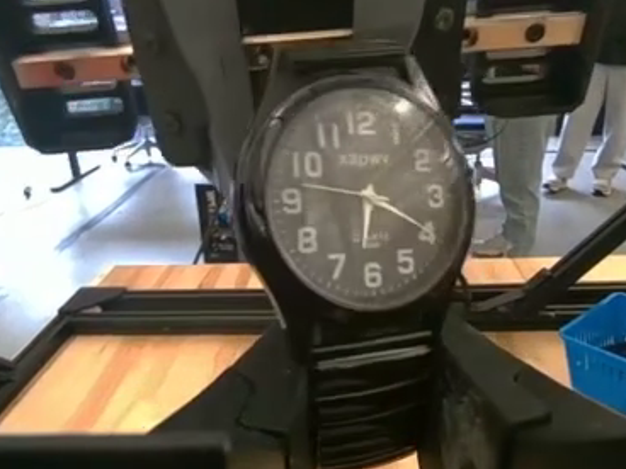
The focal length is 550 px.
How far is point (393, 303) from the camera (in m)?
0.08
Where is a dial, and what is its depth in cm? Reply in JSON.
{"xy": [366, 189], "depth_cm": 8.0}
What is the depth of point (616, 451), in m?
0.04
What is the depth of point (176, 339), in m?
0.61
